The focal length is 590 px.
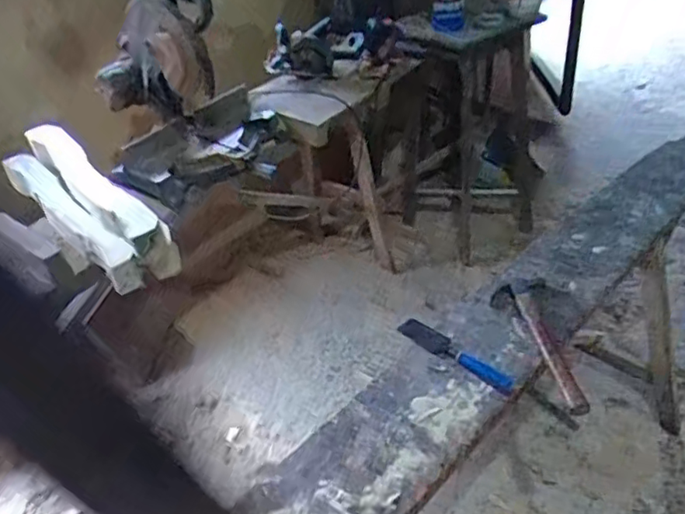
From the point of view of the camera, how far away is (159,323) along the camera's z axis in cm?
198.1

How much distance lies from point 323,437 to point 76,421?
1.29 metres

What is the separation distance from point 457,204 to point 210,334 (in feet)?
4.43

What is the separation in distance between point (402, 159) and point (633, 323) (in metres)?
1.15

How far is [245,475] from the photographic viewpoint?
176.4 cm

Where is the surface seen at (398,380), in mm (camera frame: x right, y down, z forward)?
(104, 230, 1105)

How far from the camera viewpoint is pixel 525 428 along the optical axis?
70.32 inches

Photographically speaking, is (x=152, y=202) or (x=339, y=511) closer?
(x=339, y=511)

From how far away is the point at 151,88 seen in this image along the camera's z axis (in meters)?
1.52

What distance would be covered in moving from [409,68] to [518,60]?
1.707 ft

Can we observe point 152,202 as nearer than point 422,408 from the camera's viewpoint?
No

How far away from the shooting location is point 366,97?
1.73 m

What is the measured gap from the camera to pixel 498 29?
2.57 metres

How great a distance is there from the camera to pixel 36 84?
6.161ft

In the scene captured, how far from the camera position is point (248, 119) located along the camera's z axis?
5.527ft

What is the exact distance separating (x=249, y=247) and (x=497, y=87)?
1.18 m

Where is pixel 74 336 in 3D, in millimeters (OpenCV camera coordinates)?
(-891, 265, 1971)

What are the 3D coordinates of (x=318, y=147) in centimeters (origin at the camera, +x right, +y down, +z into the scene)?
(-7.2, -33.3, 180.8)

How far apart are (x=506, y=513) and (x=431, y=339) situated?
70.7 cm

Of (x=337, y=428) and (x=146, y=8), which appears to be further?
(x=146, y=8)

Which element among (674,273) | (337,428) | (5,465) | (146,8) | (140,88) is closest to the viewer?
(337,428)

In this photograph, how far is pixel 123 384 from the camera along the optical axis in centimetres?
196.6

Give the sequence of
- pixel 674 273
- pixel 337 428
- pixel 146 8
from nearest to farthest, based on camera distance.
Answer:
pixel 337 428, pixel 146 8, pixel 674 273
